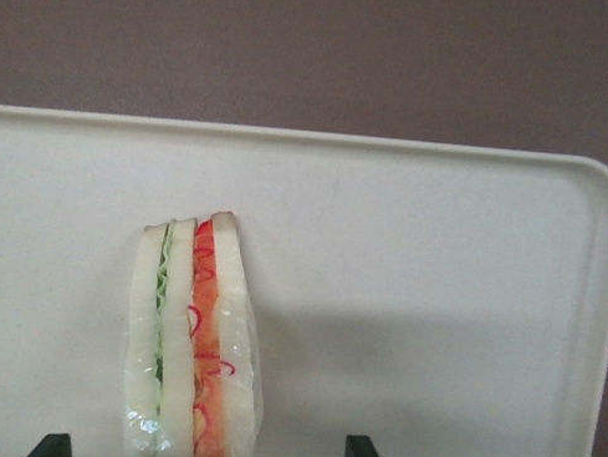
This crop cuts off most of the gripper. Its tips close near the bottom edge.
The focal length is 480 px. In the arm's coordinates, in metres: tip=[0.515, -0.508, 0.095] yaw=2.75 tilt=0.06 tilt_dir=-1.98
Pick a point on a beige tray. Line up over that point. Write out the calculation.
Beige tray: at (432, 309)
Going straight down, the gripper lands at: (213, 439)
Error right in the image ≈ 0.106 m
Error up in the image ≈ 0.033 m
Image right, in the arm's axes = (cos(yaw), sin(yaw)) = (cos(2.75), sin(2.75)) = (-0.924, 0.382)
Image up, in the arm's axes = (-sin(yaw), cos(yaw)) = (-0.382, -0.924)
Move = error right × image right + error up × image up = 0.106 × (-0.924, 0.382) + 0.033 × (-0.382, -0.924) = (-0.111, 0.010) m
Goal = tip + move = (0.515, -0.508) + (-0.111, 0.010) = (0.404, -0.498) m
Length of the move = √((-0.111)² + 0.010²) = 0.111 m
Lined up before the move (within 0.02 m)? 0.111 ≥ 0.02, so no
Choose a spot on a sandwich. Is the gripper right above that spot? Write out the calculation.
Sandwich: at (193, 382)
Going straight down, the gripper lands at: (213, 439)
Error right in the image ≈ -0.007 m
Error up in the image ≈ 0.018 m
Image right, in the arm's axes = (cos(yaw), sin(yaw)) = (cos(2.75), sin(2.75)) = (-0.924, 0.382)
Image up, in the arm's axes = (-sin(yaw), cos(yaw)) = (-0.382, -0.924)
Move = error right × image right + error up × image up = -0.007 × (-0.924, 0.382) + 0.018 × (-0.382, -0.924) = (0.000, -0.019) m
Goal = tip + move = (0.515, -0.508) + (0.000, -0.019) = (0.515, -0.527) m
Length of the move = √(0.000² + (-0.019)²) = 0.019 m
Lined up (within 0.02 m)? 0.019 < 0.02, so yes
